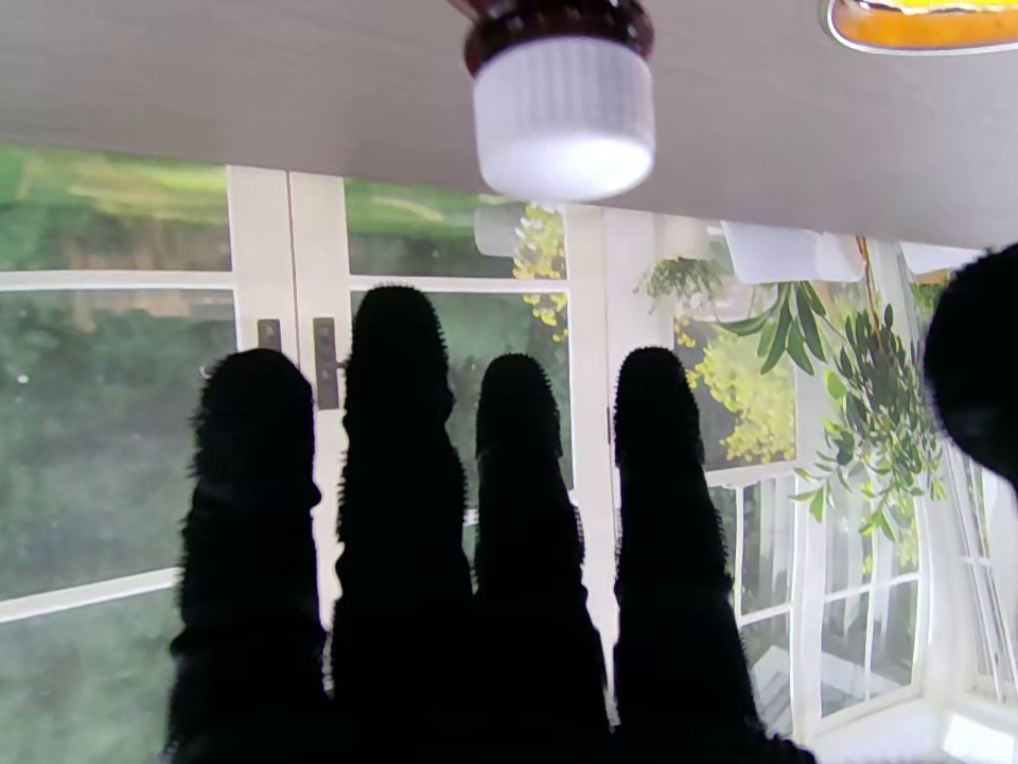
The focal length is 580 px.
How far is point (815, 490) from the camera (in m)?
0.728
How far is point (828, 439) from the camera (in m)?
0.739
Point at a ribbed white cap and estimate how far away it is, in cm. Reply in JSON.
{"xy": [564, 119], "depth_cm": 8.6}
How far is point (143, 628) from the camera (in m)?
0.417
